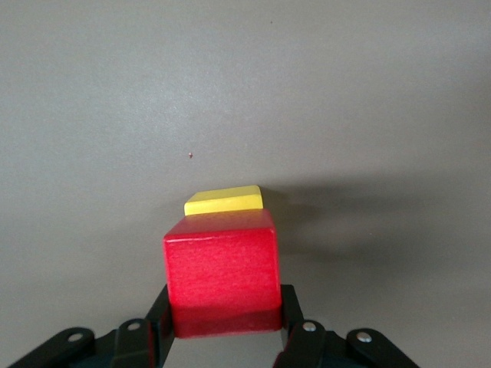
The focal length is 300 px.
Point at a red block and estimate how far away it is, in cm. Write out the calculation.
Location: (220, 254)
Endpoints: (167, 278), (278, 268)
Size in pixels = √((278 − 167)² + (278 − 268)²) = 111 px
Actual size ≈ 5.1 cm
Distance = focal length × actual size ÷ size in pixels = 300 × 5.1 ÷ 111 = 13.8 cm
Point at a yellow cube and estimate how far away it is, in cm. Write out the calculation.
Location: (238, 198)
Endpoints: (185, 203), (261, 196)
Size in pixels = √((261 − 185)² + (203 − 196)²) = 76 px
Actual size ≈ 4.8 cm
Distance = focal length × actual size ÷ size in pixels = 300 × 4.8 ÷ 76 = 18.9 cm
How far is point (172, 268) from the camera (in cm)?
13.5
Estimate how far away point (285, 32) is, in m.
0.219
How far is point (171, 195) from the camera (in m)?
0.235
